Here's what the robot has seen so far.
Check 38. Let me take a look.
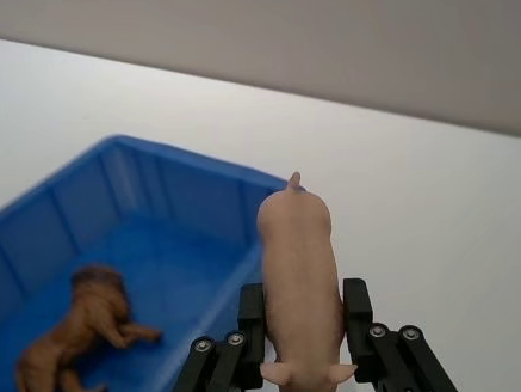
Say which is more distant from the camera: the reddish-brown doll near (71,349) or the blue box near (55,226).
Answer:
The blue box.
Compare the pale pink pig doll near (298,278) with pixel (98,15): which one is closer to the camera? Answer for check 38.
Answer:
Closer: the pale pink pig doll near (298,278)
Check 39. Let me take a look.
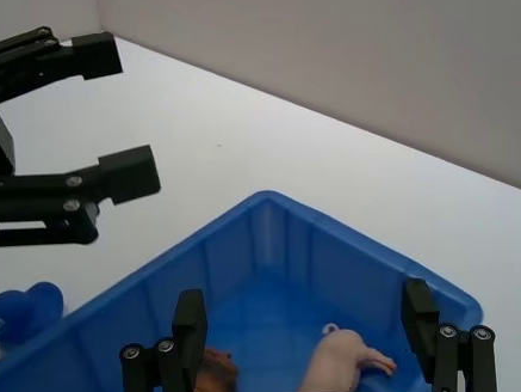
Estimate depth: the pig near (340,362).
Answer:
It's 28.9 cm away.
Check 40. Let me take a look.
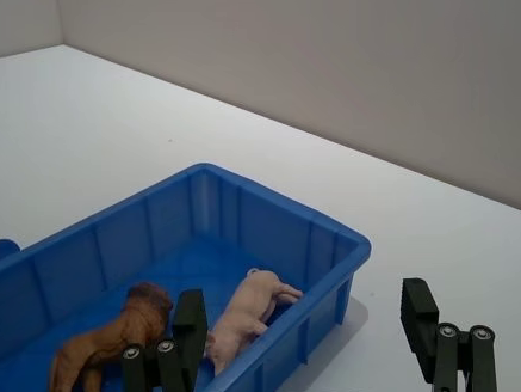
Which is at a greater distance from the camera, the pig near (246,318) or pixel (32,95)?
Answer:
Looks like pixel (32,95).
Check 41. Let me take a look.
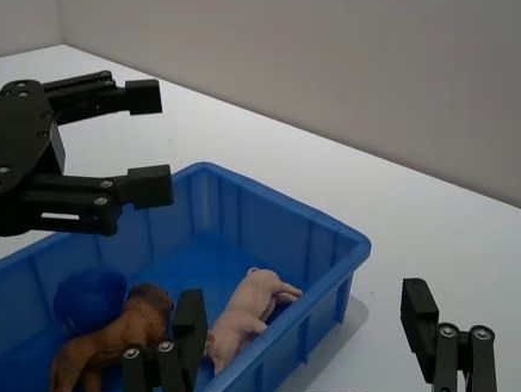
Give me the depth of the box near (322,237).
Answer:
Its depth is about 35.9 cm.
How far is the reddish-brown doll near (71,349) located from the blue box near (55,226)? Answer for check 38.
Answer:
Looks like 9.9 cm.
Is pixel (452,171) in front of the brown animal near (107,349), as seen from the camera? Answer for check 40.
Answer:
no
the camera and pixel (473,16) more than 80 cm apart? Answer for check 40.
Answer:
no
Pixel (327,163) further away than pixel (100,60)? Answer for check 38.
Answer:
no
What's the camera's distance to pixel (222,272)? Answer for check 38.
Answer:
Its depth is about 34.9 cm.
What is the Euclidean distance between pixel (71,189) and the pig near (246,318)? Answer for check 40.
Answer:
I get 28.3 cm.
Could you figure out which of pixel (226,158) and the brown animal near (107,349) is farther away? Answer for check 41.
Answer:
I think pixel (226,158).
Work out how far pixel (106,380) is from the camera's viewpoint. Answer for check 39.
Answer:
That's 30.2 cm.
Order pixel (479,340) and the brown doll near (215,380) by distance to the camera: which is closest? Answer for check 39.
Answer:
Pixel (479,340) is nearer.
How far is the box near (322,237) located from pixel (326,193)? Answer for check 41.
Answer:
Roughly 16.3 cm in a straight line.
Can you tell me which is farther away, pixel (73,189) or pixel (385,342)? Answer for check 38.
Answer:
Farther: pixel (73,189)
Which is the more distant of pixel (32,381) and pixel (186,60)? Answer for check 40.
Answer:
Pixel (186,60) is more distant.
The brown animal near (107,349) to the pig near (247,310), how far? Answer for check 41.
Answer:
Looks like 9.5 cm.
